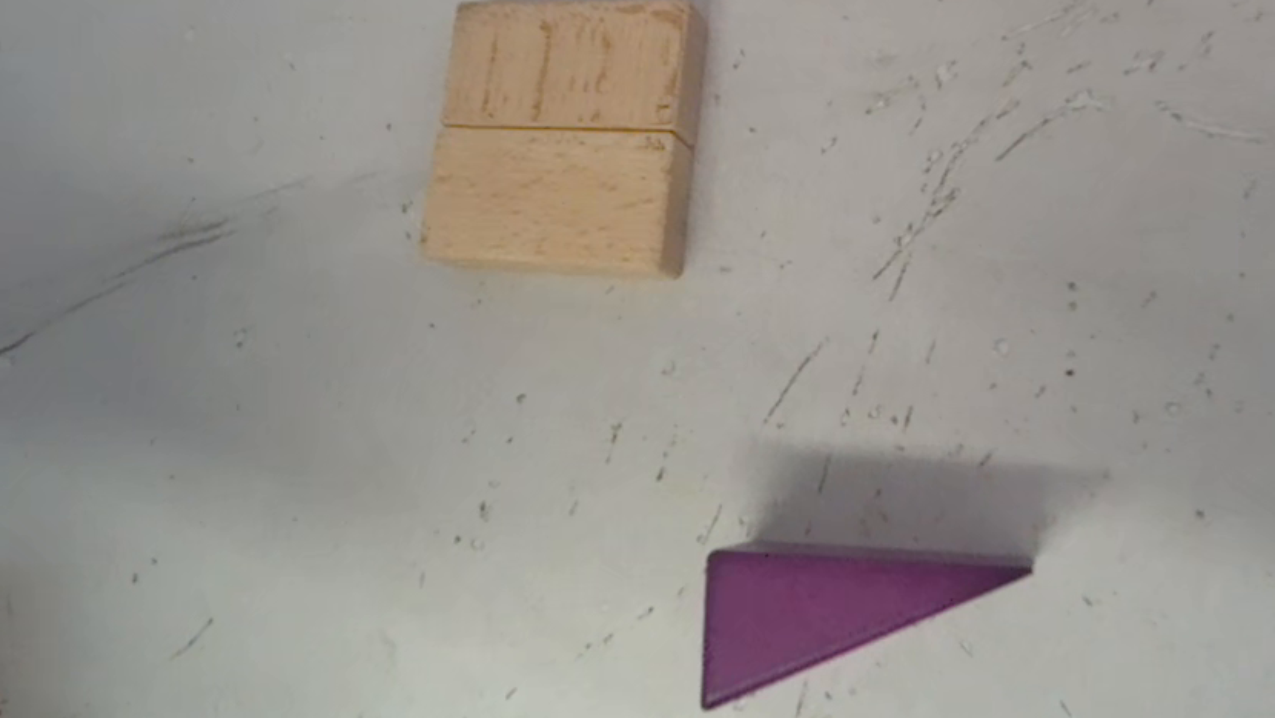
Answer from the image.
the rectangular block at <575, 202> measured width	3.1 cm.
